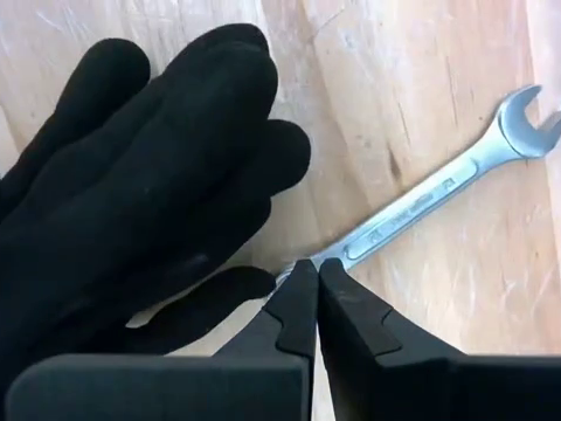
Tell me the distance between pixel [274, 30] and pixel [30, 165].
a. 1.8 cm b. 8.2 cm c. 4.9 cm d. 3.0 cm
b
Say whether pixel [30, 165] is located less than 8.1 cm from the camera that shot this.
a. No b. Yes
a
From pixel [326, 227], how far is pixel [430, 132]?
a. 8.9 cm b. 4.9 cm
b
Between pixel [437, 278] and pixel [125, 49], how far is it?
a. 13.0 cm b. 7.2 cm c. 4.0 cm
a
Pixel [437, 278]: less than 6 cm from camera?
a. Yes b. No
b
